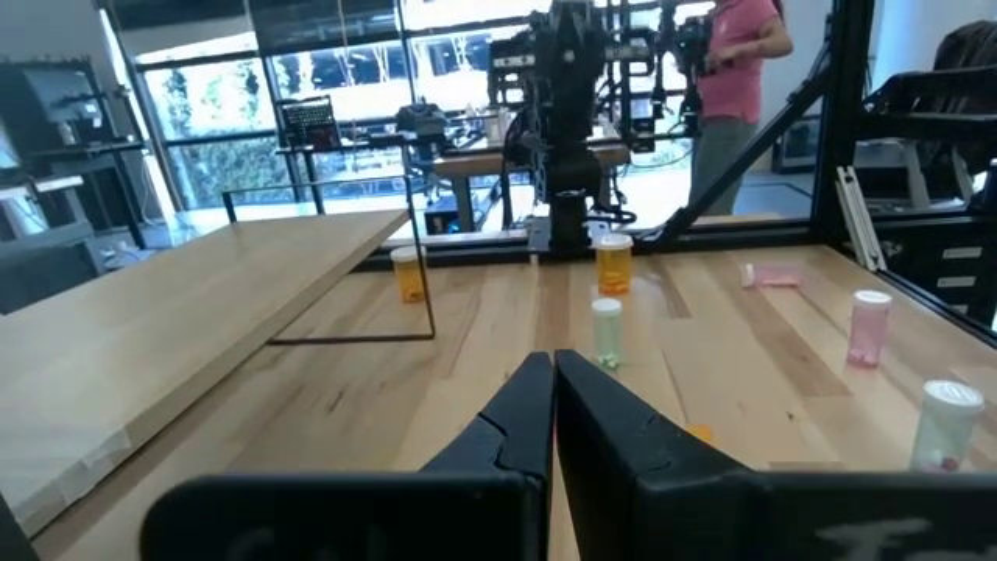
To lose sight of the pink bottle at (x=870, y=312) as quickly as possible by panning, which way should the camera go, left or right?
=> left
Which way, right or left in the image, would the small teal bottle at (x=608, y=309) be shoved if the pink bottle at (x=870, y=312) were pushed straight into it?
=> left
If the gripper's shell got scuffed by the small teal bottle at (x=608, y=309), which side, right or left in the camera's view, would the scuff most likely be on?
=> right
